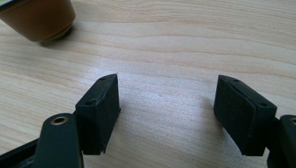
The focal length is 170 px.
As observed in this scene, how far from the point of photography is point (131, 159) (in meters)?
0.094

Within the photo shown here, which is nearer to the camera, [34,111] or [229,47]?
[34,111]

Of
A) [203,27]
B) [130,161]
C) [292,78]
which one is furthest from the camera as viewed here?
[203,27]

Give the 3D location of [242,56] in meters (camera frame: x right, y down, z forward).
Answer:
(0.070, -0.020, 0.125)

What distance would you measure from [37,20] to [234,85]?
0.390ft

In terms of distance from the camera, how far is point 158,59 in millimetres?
125

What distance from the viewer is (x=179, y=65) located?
0.401ft

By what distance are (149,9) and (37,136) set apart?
126 mm

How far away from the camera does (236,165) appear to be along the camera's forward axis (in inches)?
3.59

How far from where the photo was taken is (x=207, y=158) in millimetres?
93

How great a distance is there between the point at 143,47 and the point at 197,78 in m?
0.046

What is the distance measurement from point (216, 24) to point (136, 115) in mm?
101

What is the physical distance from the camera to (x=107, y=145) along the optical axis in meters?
0.097

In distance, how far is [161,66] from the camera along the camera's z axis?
122 mm

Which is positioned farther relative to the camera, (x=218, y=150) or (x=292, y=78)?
(x=292, y=78)

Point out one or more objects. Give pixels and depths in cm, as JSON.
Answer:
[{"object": "capsule", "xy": [36, 12], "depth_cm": 10.4}]

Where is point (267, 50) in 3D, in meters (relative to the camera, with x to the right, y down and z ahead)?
(0.091, -0.025, 0.127)

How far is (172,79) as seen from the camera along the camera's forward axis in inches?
4.60
